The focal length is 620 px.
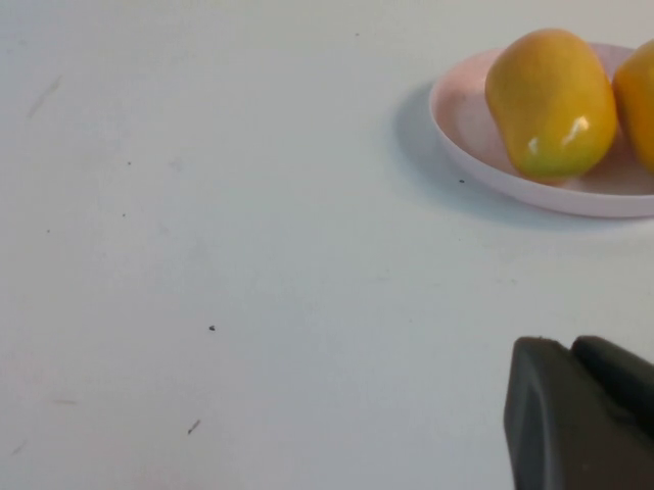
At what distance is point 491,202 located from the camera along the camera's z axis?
351mm

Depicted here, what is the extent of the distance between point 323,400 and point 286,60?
321mm

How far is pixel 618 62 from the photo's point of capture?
424mm

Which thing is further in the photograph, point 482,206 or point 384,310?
point 482,206

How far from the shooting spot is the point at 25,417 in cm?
25.5

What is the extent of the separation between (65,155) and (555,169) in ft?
0.964

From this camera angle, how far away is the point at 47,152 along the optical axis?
15.80 inches

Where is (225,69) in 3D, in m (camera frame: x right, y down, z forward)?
(-0.076, -0.147, 0.483)

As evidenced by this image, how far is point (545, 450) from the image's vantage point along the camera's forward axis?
0.245ft

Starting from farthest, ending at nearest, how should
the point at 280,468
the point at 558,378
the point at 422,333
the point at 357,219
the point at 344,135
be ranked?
the point at 344,135 → the point at 357,219 → the point at 422,333 → the point at 280,468 → the point at 558,378

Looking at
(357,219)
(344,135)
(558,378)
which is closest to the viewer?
(558,378)

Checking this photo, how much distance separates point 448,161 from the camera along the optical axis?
15.12 inches

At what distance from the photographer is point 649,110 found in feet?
1.068

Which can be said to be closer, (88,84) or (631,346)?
(631,346)

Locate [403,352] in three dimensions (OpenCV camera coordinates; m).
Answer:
(0.035, 0.042, 0.275)

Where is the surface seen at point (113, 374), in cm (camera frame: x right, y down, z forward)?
(-9.0, 5.0, 27.0)

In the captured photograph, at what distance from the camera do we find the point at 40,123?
42.9 cm

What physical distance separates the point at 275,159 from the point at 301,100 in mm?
76

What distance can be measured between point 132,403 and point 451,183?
0.216m

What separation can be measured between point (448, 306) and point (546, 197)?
8.8 centimetres

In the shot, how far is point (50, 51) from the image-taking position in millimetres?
514

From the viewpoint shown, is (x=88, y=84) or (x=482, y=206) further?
(x=88, y=84)

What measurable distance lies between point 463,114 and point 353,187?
10.0cm
